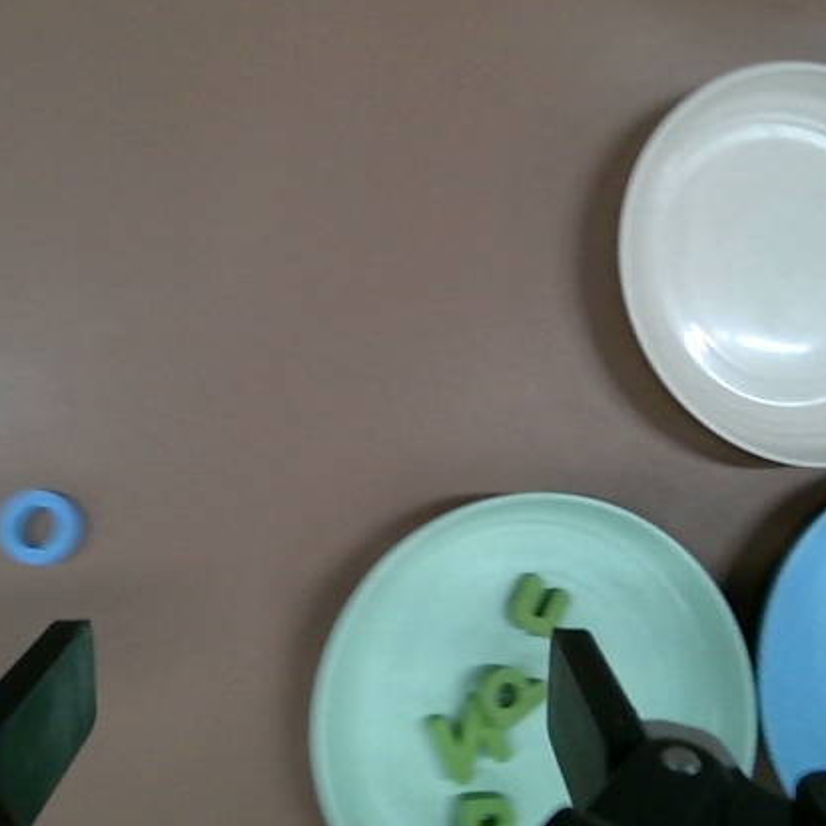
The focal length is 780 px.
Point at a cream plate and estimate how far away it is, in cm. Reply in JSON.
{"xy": [811, 252], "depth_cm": 39.3}
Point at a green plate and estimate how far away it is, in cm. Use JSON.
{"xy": [425, 623], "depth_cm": 35.3}
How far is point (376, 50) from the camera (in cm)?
38.1
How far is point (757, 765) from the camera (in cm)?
37.1
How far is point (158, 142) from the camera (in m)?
0.36
